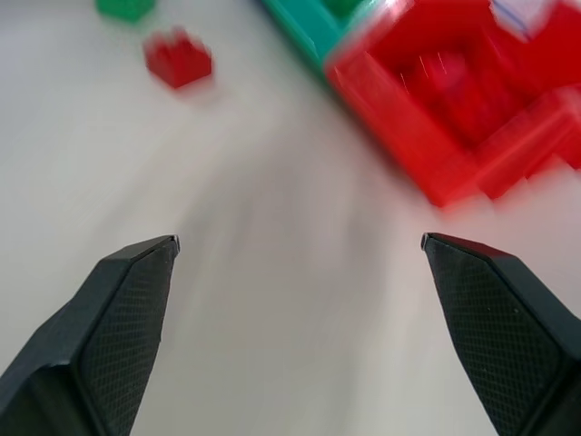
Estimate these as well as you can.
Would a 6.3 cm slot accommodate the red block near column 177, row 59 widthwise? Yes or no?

yes

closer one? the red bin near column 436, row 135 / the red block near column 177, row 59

red bin

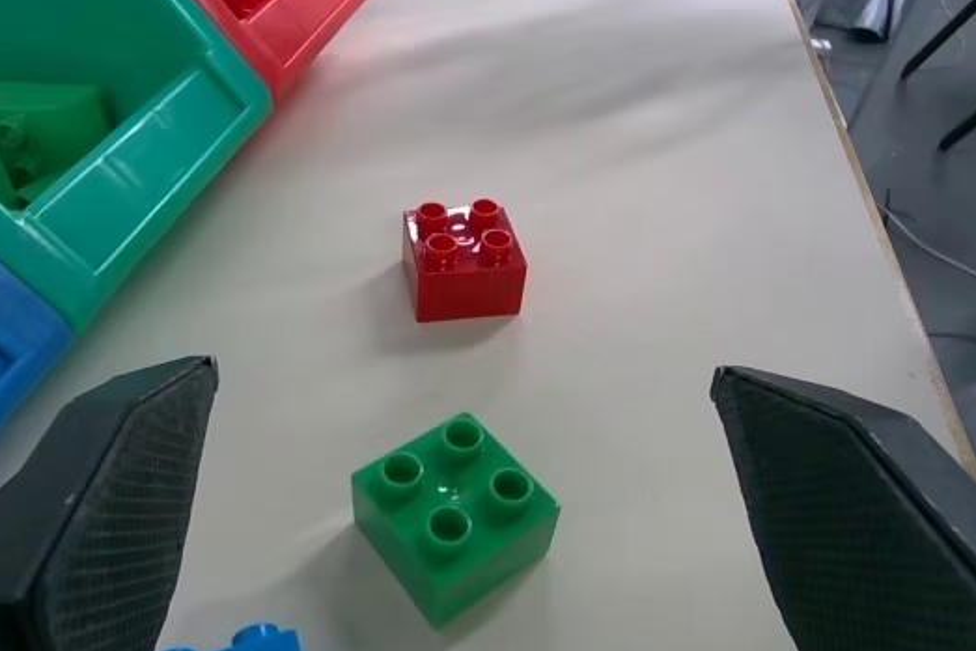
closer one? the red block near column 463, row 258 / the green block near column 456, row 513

green block

